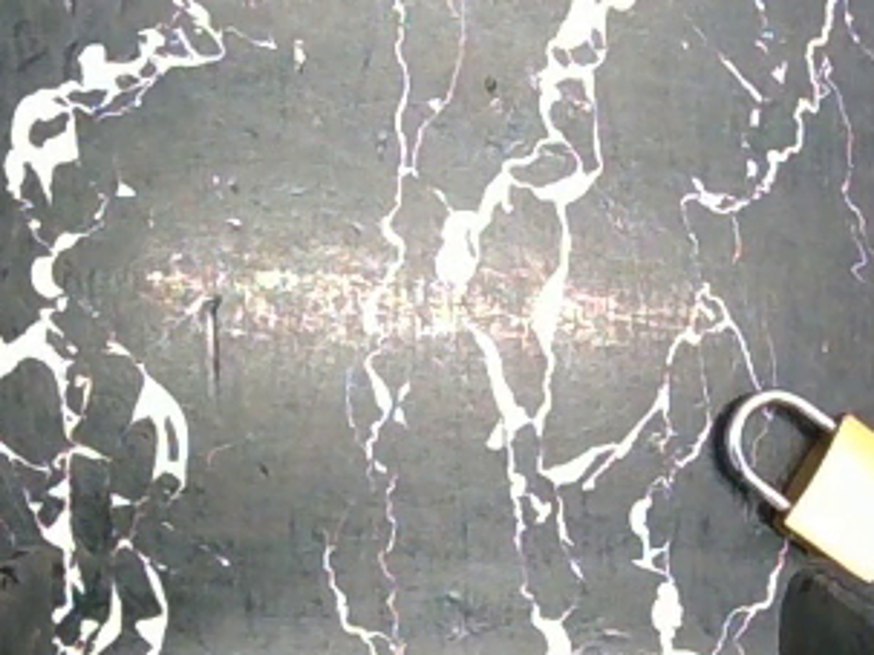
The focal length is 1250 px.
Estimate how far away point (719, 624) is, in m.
0.337
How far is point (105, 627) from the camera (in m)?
0.297
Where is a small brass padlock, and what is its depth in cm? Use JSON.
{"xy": [855, 486], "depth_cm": 33.5}
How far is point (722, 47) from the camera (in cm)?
34.6
